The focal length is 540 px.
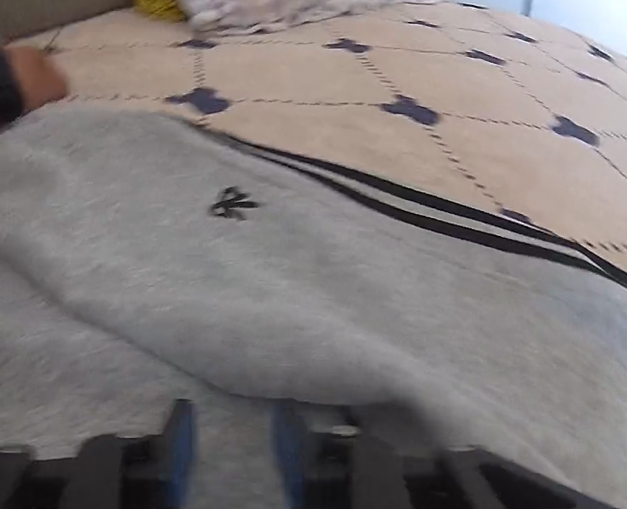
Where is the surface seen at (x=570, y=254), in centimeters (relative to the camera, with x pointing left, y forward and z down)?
(-16.0, 30.7, -0.2)

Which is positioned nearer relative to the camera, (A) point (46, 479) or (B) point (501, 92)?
(A) point (46, 479)

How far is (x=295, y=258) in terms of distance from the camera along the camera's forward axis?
28.1cm

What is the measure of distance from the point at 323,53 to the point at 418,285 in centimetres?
45.1

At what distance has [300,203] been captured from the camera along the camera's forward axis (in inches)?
12.31

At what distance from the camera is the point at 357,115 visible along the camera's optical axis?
48.5 centimetres

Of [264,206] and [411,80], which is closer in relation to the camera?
[264,206]

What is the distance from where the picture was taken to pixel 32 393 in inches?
7.13

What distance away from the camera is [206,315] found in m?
0.204

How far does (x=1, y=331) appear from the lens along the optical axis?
7.85 inches

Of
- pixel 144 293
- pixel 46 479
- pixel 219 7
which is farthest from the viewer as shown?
pixel 219 7

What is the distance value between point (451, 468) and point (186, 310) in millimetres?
145

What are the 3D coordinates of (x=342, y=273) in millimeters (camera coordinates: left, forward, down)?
(-15, 280, 10)

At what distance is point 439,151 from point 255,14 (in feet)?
1.317

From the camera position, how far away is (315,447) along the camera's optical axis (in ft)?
0.314

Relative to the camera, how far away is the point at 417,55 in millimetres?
690

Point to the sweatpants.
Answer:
[313,297]

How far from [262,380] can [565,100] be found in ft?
2.045
